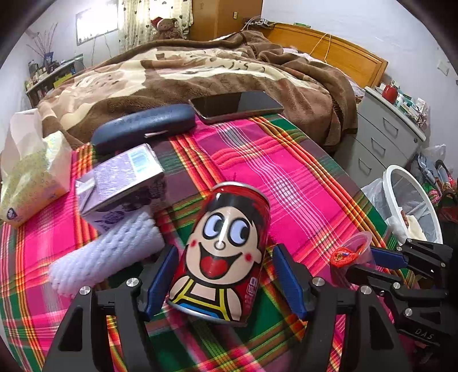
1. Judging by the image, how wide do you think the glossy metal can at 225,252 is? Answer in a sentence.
The width across the glossy metal can at 225,252 works out to 45 mm.
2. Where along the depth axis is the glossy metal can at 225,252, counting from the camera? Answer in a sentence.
Measured from the camera, the glossy metal can at 225,252 is 87 mm away.
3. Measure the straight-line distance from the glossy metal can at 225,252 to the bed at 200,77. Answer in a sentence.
The distance separating the glossy metal can at 225,252 and the bed at 200,77 is roughly 525 mm.
